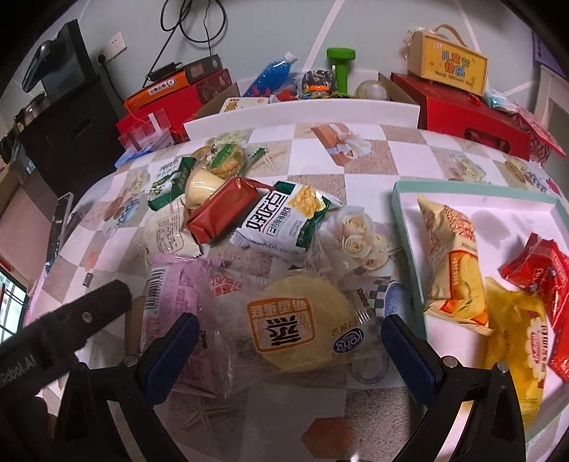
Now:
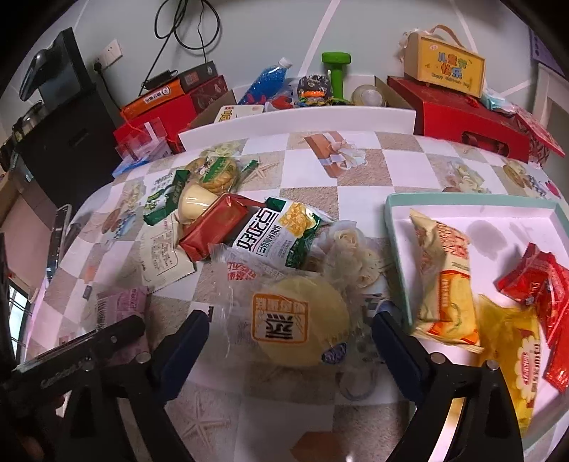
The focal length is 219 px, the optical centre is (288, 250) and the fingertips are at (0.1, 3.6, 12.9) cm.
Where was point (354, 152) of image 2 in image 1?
[360, 143]
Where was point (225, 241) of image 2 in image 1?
[234, 222]
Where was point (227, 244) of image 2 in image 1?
[235, 225]
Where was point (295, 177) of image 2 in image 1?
[303, 165]
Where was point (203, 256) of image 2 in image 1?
[211, 237]
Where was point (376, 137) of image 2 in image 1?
[381, 129]
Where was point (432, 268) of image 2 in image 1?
[441, 249]
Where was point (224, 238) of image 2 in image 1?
[233, 220]
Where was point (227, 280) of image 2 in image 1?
[235, 261]
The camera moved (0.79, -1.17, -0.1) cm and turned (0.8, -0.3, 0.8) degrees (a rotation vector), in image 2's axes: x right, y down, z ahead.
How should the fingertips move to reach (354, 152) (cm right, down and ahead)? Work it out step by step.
Match in image 1: (360, 143)
Lens distortion: too large to triangulate
Estimated depth: about 23.6 cm
Right of the camera: about 8.0 cm
Down from the camera: about -11.7 cm
Offset = (right, down, depth) - fingertips = (8.0, -11.7, 23.6) - (0.1, 3.6, 12.9) = (7.9, -15.3, 10.7) cm
Between the fingers? no
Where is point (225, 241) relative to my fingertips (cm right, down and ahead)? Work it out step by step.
Match in image 1: (234, 222)
Lens distortion: small
Corrected for the turn = (234, 222) rotated by (-0.8, 0.3, -0.8) degrees = (235, 226)
Disparity in y = 226 - 241 = -15 px
Pixels from centre = 226 - 250 = -24 px
Depth = (focal length * move down - pixels from centre * move ahead) / disparity = (219 * (-1.17) - (-24) * (-0.1)) / (-15) = (-256.23 - 2.4) / (-15) = -258.63 / (-15) = 17.2 cm
Right of the camera = (x - centre x) * depth / focal length = (225 - 288) * 17.2 / 219 = -4.9 cm
Down from the camera = (y - centre y) * depth / focal length = (241 - 250) * 17.2 / 219 = -0.7 cm
Offset = (right, down, depth) - fingertips = (-4.9, -0.7, 17.2) - (0.1, 3.6, 12.9) = (-5.0, -4.3, 4.3) cm
Between the fingers? no
